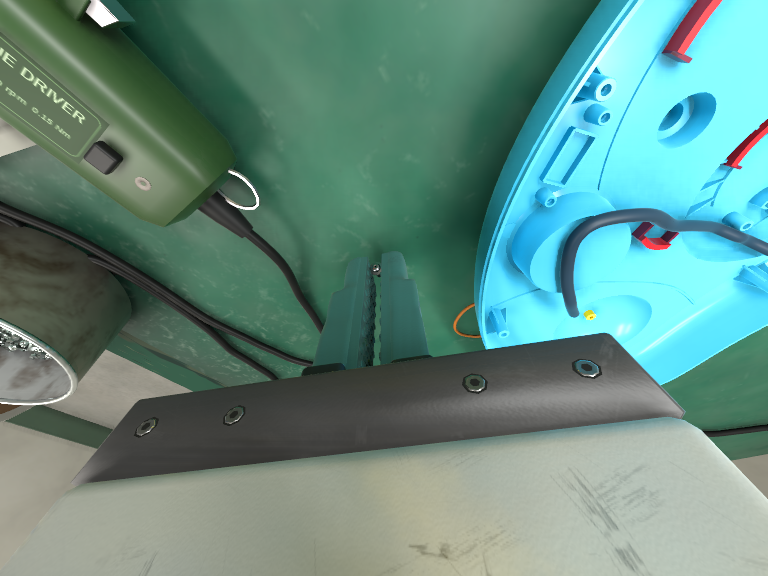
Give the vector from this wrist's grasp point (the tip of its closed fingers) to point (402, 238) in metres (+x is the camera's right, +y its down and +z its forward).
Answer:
(0.013, -0.018, 0.007)

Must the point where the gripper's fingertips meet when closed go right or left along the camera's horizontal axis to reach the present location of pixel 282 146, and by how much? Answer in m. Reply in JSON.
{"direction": "left", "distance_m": 0.041}

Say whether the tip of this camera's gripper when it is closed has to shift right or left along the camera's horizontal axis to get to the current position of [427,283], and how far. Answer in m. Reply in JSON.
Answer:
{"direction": "right", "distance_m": 0.029}

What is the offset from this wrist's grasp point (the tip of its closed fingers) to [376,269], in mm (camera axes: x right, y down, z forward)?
(-1, 0, -10)

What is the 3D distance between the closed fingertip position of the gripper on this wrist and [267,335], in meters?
0.105

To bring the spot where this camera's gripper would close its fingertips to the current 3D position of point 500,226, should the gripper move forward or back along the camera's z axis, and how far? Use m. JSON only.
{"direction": "back", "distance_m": 0.041}

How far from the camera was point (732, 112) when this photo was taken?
110 millimetres

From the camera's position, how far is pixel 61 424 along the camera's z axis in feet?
5.578

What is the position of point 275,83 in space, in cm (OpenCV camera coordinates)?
(-4.1, -7.8, 11.3)

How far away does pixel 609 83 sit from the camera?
8.8cm

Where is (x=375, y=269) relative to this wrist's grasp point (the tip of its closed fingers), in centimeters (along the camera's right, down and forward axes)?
(-0.1, 0.0, -1.0)

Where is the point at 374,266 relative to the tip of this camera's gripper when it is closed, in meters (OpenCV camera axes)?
(-0.002, -0.002, -0.009)

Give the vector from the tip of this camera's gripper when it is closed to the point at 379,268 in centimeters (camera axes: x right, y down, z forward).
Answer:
(0.1, -0.1, -1.0)

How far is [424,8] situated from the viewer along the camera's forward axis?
0.101m

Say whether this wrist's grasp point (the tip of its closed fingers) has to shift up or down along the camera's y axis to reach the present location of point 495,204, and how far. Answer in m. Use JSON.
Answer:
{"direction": "up", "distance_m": 0.024}

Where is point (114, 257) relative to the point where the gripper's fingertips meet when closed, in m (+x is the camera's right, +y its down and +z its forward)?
(-0.141, -0.008, 0.006)

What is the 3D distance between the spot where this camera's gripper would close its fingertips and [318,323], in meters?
0.067
